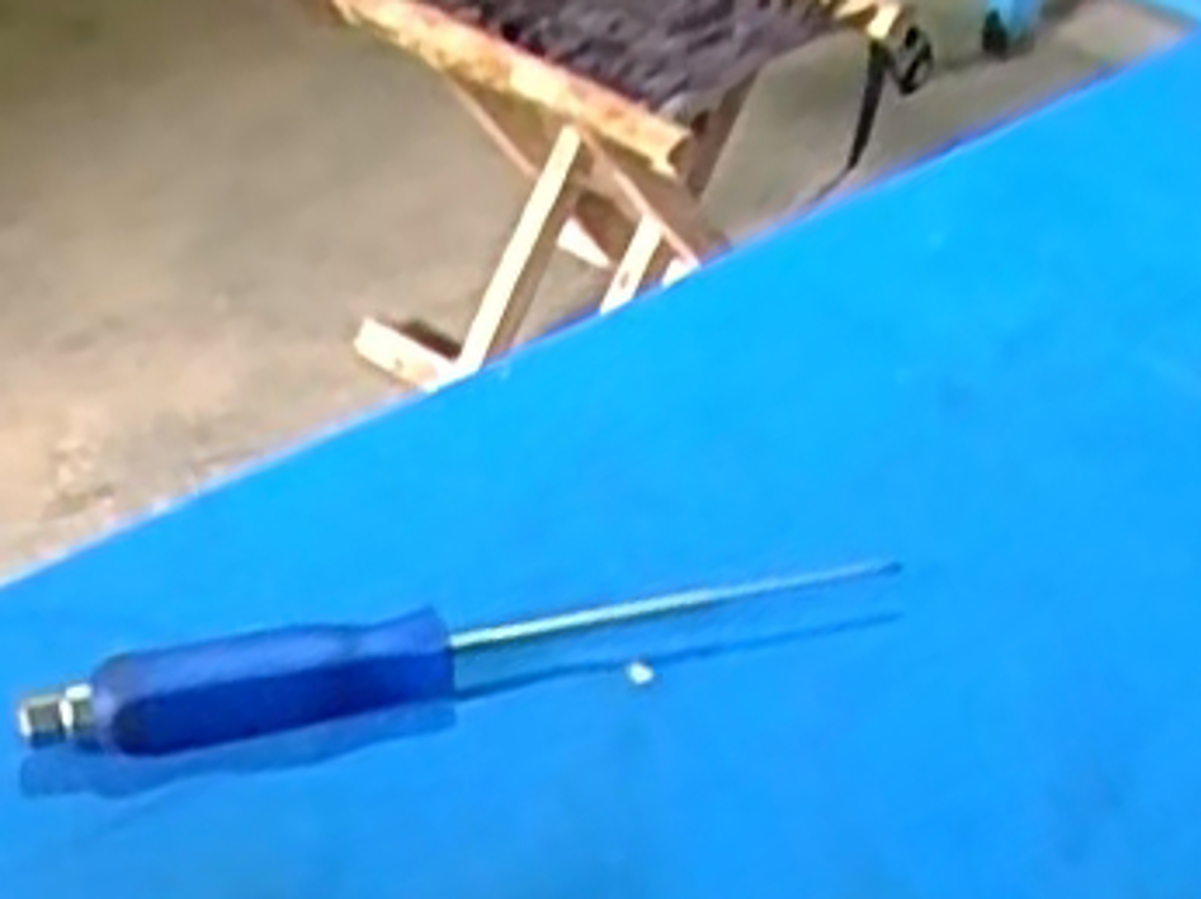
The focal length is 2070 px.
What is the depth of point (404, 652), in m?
0.437
